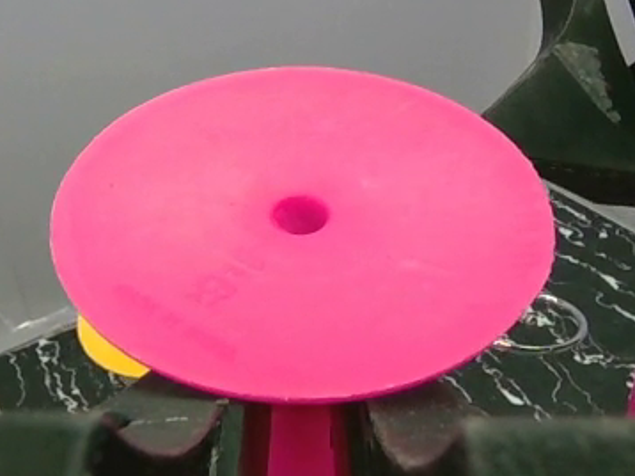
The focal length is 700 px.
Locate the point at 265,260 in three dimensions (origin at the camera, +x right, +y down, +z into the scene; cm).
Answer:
(-0.7, 0.3, 9.8)

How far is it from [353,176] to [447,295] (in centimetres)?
2.7

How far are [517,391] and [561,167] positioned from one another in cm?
55.0

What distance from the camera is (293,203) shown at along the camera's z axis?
4.24 inches

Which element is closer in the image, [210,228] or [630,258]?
[210,228]

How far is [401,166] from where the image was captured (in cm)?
11.2

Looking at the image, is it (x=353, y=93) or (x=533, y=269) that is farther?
(x=353, y=93)

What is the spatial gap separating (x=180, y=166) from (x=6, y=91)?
0.660 m

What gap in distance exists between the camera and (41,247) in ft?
2.575

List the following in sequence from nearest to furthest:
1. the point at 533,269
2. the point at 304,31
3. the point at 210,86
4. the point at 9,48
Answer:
the point at 533,269
the point at 210,86
the point at 9,48
the point at 304,31

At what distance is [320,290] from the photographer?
0.095 m

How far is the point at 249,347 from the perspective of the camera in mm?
88

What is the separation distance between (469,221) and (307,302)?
0.028 meters

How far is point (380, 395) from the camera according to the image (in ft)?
0.277

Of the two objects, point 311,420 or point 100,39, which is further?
point 100,39

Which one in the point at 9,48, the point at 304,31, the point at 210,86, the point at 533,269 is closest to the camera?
the point at 533,269

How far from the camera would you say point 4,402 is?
719 millimetres

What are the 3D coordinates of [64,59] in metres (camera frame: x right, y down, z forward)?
(-0.261, -0.184, 0.704)

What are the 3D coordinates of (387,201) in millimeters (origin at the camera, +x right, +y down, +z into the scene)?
(11, -6, 107)

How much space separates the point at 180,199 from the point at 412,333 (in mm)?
41

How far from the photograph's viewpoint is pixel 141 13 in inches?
28.54

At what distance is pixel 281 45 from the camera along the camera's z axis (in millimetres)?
834

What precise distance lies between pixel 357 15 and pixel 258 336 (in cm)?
83.9
